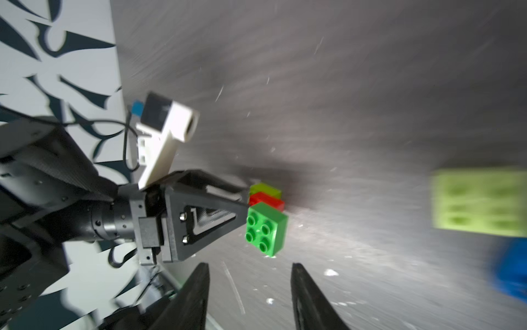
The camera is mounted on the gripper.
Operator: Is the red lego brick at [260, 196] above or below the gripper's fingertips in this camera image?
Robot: Above.
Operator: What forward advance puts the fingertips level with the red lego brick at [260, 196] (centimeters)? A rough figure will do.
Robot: Around 10 cm.
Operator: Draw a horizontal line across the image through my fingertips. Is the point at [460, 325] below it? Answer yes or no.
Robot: Yes.
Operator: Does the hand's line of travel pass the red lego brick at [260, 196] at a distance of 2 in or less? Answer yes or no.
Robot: Yes.
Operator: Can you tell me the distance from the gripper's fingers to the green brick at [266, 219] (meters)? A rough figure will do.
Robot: Around 0.06 m.
